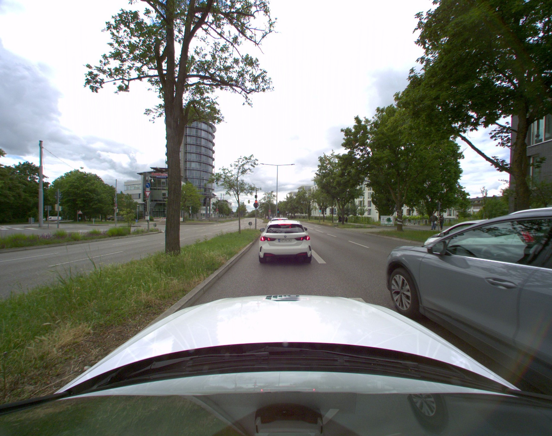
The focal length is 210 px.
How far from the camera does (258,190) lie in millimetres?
16116

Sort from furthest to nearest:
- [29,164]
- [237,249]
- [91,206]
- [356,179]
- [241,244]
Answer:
[29,164]
[91,206]
[356,179]
[241,244]
[237,249]

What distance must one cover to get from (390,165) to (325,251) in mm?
11239

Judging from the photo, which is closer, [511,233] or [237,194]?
[511,233]

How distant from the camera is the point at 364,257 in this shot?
7.68 metres

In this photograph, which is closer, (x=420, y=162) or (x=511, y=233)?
(x=511, y=233)

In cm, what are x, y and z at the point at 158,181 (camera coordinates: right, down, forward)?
(-4066, -1180, 6919)

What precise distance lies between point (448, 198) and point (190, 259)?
34.8 metres

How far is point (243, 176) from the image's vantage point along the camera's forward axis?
53.8ft

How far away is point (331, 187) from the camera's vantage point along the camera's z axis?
3364 cm

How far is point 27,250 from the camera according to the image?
1096 centimetres

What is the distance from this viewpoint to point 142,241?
1506 cm

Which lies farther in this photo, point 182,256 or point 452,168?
point 452,168

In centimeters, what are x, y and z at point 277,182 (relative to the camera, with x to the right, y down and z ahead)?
(-53, -643, 3900)

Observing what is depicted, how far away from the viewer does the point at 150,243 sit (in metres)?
13.3

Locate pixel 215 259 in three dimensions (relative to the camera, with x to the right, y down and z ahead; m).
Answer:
(-1.98, 1.29, 6.32)

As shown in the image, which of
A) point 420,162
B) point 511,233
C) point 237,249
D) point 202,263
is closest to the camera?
point 511,233

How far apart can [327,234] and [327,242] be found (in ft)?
18.3

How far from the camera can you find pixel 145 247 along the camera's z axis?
1132 cm

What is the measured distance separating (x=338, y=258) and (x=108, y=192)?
6494 cm

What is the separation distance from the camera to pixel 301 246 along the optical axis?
21.7 feet

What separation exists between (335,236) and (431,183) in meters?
21.6

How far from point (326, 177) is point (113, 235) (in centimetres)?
2882
